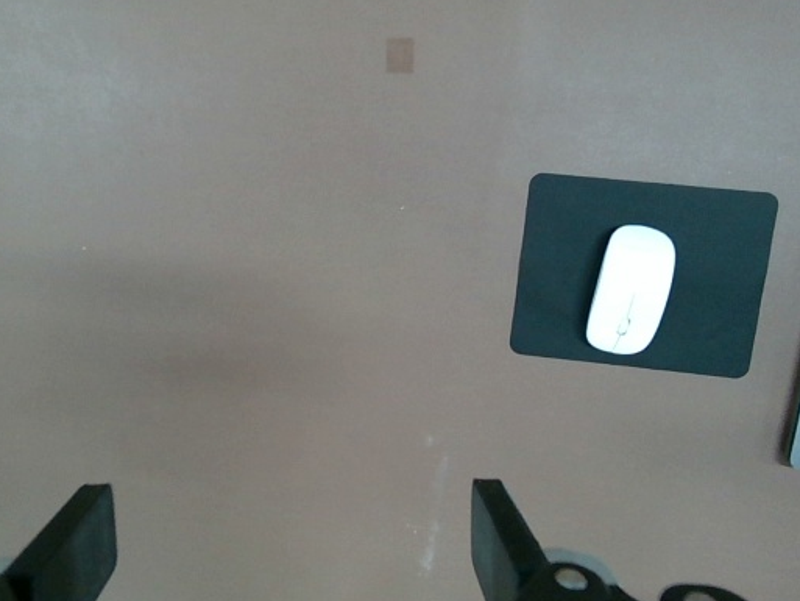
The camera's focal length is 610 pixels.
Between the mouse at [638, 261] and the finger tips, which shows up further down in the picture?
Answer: The finger tips.
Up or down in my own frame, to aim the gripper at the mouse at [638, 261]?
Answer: Up.
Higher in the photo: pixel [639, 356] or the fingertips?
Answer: Pixel [639, 356].
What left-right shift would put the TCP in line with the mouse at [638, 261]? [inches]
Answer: 10.5 in right.
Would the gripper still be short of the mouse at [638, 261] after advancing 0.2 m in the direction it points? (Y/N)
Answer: Y.
